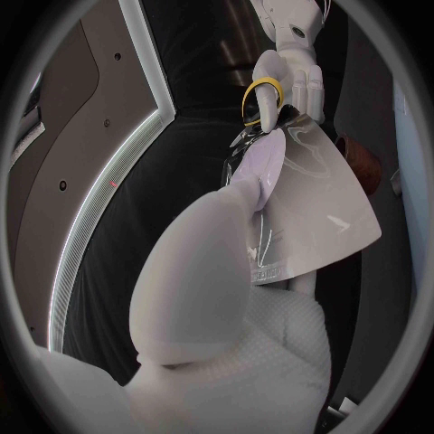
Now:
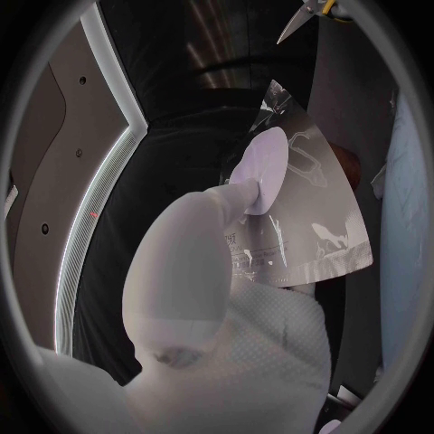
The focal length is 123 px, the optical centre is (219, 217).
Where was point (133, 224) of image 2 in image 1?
[150, 200]
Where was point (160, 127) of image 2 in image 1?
[188, 116]
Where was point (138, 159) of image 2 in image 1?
[163, 142]
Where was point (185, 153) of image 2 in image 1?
[210, 143]
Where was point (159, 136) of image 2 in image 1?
[186, 124]
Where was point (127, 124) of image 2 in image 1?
[156, 107]
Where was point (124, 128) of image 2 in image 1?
[153, 110]
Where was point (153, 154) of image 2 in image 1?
[178, 139]
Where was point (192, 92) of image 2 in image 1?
[222, 87]
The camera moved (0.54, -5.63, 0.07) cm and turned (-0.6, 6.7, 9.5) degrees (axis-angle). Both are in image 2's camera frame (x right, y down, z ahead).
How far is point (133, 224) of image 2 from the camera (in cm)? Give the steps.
Same point in image 1: (150, 200)
Lens distortion: too large to triangulate
Depth by eye ≈ 70.5 cm
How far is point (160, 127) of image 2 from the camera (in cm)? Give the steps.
Same point in image 1: (188, 116)
Lens distortion: too large to triangulate
Depth by eye ≈ 104.1 cm
